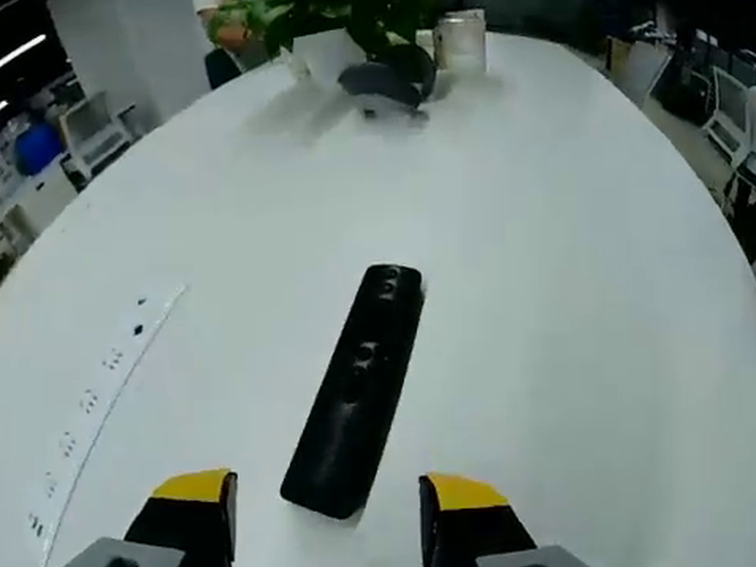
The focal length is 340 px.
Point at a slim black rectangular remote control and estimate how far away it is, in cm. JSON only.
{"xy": [357, 390], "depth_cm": 17.2}
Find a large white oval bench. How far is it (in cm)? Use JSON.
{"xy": [569, 312], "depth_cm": 17.9}
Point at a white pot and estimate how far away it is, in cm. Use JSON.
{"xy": [325, 56], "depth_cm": 41.7}
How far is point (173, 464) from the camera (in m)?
0.177
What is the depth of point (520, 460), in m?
0.139
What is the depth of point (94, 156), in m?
1.703
